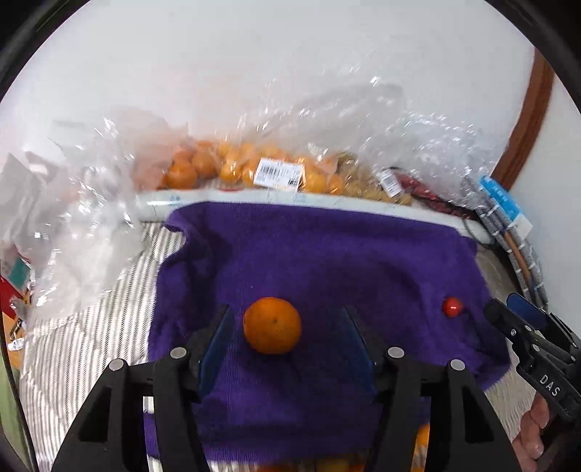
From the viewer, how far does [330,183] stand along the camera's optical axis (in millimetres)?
266

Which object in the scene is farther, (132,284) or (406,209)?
(406,209)

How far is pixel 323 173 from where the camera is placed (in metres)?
0.267

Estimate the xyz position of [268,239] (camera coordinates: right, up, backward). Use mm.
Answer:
(-18, 12, -217)

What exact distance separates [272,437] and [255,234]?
0.175m

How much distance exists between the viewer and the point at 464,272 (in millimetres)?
218

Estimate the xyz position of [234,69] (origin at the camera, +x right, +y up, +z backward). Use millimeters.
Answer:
(-73, 255, -228)

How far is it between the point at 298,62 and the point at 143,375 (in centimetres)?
36.5

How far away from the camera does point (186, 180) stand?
0.245m

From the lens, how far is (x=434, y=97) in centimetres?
27.1

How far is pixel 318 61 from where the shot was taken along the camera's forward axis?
233 mm

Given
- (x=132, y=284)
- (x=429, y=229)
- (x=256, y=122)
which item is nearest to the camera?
(x=132, y=284)

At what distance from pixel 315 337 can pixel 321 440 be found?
8.4 cm

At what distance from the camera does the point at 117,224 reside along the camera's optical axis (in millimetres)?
212

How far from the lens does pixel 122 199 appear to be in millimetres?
165

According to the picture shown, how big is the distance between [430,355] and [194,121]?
1.378 ft

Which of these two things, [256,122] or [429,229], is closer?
[429,229]

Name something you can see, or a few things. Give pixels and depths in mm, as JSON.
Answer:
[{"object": "rumpled purple terry towel", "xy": [326, 254], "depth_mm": 223}, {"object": "round orange mandarin", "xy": [272, 325], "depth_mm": 142}, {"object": "white wall", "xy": [254, 72], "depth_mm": 237}]
